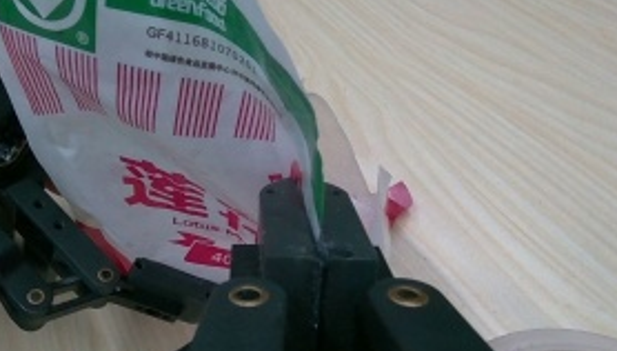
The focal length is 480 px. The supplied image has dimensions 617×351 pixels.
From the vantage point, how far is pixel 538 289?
8.97 inches

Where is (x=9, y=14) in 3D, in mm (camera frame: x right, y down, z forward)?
(-53, -29, 82)

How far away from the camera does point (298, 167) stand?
0.346 feet

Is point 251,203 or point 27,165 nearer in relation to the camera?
point 251,203

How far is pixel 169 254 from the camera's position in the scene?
15.8 cm

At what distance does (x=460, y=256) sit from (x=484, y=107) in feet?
0.338

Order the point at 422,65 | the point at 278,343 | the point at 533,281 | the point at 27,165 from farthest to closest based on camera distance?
1. the point at 422,65
2. the point at 533,281
3. the point at 27,165
4. the point at 278,343

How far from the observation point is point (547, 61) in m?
0.320

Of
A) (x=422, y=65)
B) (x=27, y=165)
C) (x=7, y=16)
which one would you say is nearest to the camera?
(x=7, y=16)

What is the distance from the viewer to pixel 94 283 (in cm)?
15.2

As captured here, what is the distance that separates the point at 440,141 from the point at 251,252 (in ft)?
0.700

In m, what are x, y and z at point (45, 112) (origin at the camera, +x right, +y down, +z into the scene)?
(-0.056, -0.013, 0.097)

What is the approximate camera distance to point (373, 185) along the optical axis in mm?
264

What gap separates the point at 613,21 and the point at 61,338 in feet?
1.262

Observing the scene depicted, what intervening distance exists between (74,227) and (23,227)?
17 mm

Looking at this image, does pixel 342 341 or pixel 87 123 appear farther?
pixel 87 123

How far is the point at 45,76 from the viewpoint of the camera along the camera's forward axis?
8.9 centimetres

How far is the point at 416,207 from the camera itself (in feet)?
0.842

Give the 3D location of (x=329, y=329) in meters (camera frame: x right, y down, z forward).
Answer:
(0.003, 0.025, 0.080)

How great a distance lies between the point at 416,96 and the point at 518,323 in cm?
14.5

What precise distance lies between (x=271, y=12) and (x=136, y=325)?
251 millimetres

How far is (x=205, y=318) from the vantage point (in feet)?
0.213

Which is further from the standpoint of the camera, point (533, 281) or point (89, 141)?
point (533, 281)
